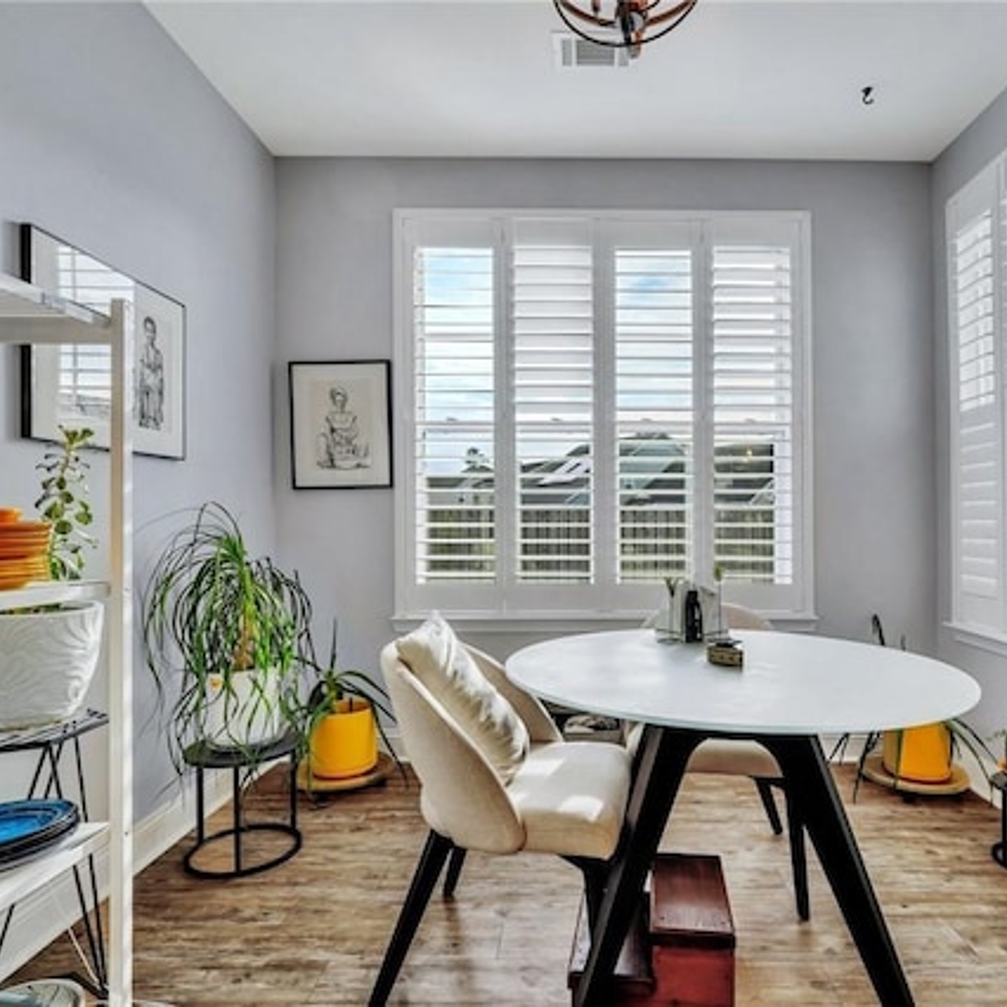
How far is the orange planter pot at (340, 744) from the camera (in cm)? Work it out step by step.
Endpoints: (347, 697), (347, 780)
Physical size ~ 34.3 cm
Size in the image = 780 - 697 = 83 px
Focal length ~ 700 px
Depth = focal length * physical size / size in the image = 700 * 34.3 / 83 = 289.3 cm
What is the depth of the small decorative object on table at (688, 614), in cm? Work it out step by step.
Endpoints: (653, 619), (723, 619)
Physical size ~ 21.8 cm
Size in the image = 723 - 653 = 70 px
Depth = focal length * physical size / size in the image = 700 * 21.8 / 70 = 218.0 cm
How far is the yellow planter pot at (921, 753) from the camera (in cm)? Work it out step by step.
Endpoints: (882, 754), (952, 754)
Physical size ~ 29.1 cm
Size in the image = 952 - 882 = 70 px
Depth = focal length * physical size / size in the image = 700 * 29.1 / 70 = 291.0 cm
